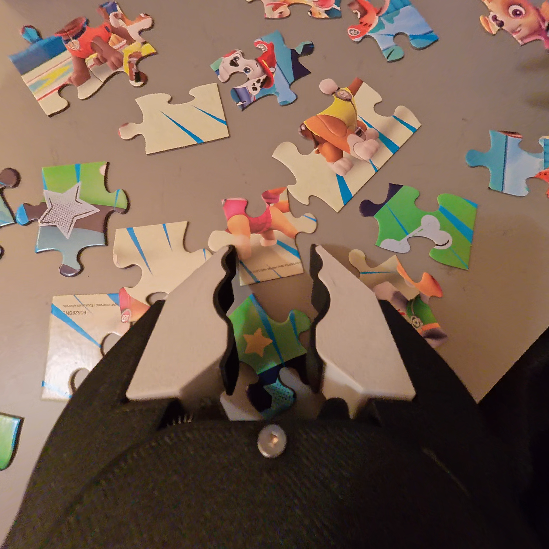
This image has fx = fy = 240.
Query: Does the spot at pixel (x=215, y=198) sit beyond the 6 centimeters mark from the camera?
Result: yes
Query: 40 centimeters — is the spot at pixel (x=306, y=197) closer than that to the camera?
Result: yes
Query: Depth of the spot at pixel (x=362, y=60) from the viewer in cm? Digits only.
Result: 17.7
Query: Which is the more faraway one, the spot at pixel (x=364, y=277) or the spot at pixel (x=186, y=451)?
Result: spot at pixel (x=364, y=277)
